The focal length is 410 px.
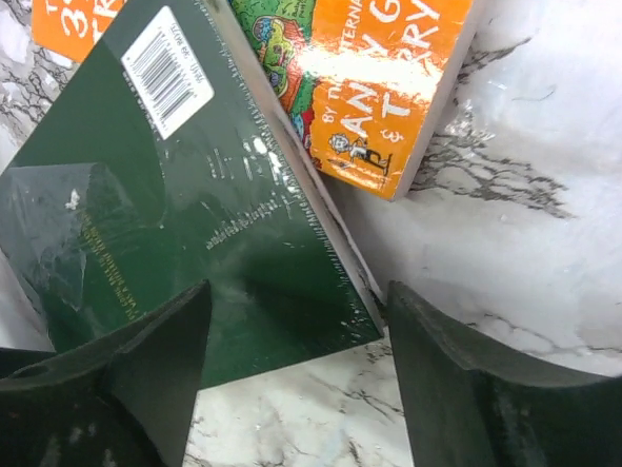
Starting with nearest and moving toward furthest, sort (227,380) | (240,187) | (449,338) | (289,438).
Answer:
1. (449,338)
2. (240,187)
3. (227,380)
4. (289,438)

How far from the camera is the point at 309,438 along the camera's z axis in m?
0.198

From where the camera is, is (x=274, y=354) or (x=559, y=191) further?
(x=274, y=354)

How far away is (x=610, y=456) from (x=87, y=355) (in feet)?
0.286

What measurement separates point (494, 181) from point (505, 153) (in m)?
0.010

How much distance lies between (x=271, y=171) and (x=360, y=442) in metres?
0.130

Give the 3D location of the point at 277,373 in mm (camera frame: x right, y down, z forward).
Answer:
(-16, 68, 199)

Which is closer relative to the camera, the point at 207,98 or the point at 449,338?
the point at 449,338

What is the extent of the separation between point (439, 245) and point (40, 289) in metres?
0.225

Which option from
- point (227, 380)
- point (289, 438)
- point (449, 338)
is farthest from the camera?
point (289, 438)

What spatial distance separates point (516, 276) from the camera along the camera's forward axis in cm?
14.5

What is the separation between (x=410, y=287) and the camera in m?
0.162

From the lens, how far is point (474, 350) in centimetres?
8.2

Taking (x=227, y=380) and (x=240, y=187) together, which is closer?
(x=240, y=187)

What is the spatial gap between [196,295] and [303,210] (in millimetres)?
44

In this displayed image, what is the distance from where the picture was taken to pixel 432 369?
8.9 cm

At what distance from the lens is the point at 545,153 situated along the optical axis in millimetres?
134

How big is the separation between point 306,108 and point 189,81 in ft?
0.137

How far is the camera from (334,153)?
143 mm

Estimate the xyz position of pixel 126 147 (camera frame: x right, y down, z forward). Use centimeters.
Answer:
(-7.5, -3.5, 16.9)

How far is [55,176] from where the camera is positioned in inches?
7.84

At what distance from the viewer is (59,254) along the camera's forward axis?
8.58 inches

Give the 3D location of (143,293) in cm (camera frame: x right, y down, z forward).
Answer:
(-7.8, 2.8, 19.3)
